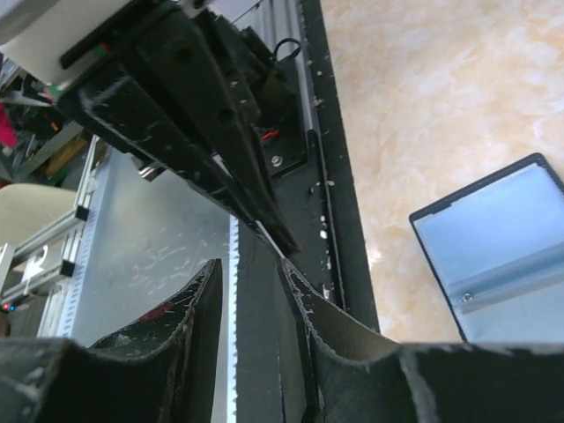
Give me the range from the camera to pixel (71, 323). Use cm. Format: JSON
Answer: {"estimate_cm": 60.2}
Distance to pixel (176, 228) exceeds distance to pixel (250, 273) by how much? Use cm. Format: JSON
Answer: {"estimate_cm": 11.8}
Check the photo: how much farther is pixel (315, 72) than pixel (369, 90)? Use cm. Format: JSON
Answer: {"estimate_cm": 7.4}
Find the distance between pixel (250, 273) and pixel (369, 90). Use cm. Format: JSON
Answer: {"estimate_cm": 24.7}
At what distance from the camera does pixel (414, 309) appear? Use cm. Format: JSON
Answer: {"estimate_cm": 30.7}
